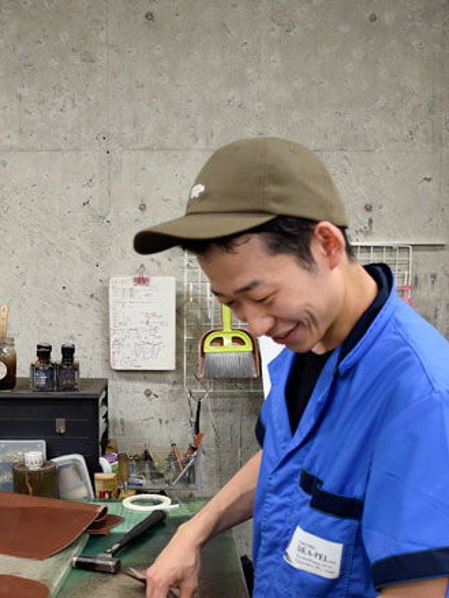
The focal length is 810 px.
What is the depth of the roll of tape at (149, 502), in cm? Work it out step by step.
Edge pixels: (121, 503), (178, 503)
True size ~ 16.3 cm
Apparent size = 178 - 121 = 57 px
Depth = focal length * true size / apparent size = 810 * 16.3 / 57 = 231.6 cm
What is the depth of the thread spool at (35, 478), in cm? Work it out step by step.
Edge pixels: (35, 451), (35, 496)
True size ~ 13.1 cm
Apparent size = 496 - 451 = 45 px
Depth = focal length * true size / apparent size = 810 * 13.1 / 45 = 235.8 cm
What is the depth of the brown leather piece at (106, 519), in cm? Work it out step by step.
Edge pixels: (108, 507), (86, 533)
True size ~ 9.0 cm
Apparent size = sqrt((108 - 86)**2 + (533 - 507)**2) = 34 px
Depth = focal length * true size / apparent size = 810 * 9.0 / 34 = 214.4 cm
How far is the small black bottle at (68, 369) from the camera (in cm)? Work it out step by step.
Edge pixels: (68, 343), (68, 390)
True size ~ 15.7 cm
Apparent size = 390 - 343 = 47 px
Depth = focal length * true size / apparent size = 810 * 15.7 / 47 = 270.6 cm
